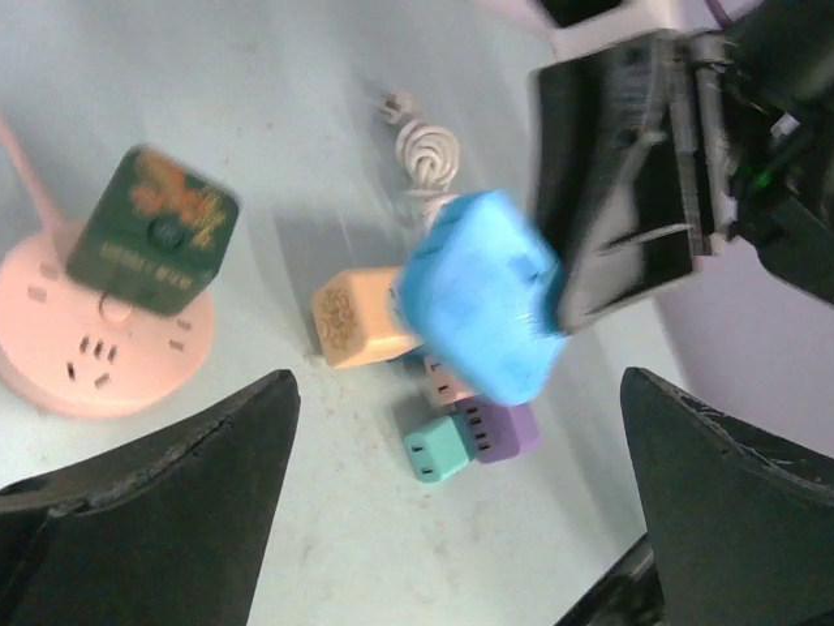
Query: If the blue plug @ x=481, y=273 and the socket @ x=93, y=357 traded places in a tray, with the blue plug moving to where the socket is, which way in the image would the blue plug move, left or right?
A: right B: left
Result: B
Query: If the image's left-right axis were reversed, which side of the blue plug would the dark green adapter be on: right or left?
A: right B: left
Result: A
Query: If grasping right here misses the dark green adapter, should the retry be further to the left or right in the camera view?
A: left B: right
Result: A
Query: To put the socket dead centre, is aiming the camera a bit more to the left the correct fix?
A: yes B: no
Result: A
